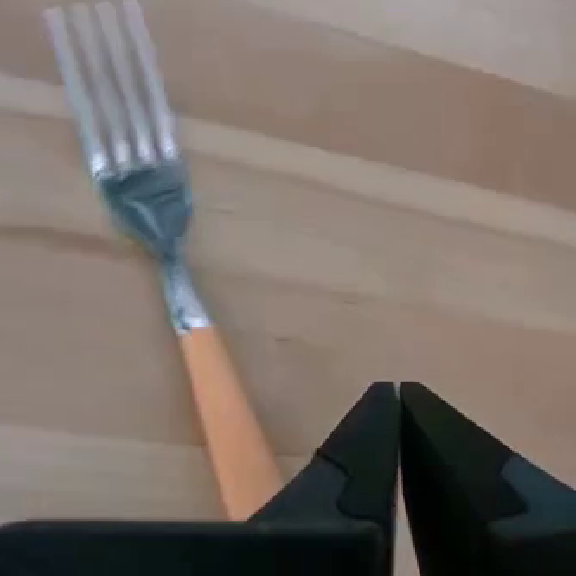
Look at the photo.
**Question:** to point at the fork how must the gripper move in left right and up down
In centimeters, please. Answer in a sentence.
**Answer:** The lateral and vertical move bringing the gripper in line with the fork is 6.7cm to the left and 5.3cm up.

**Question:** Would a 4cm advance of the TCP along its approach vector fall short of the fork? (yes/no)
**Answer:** Yes.

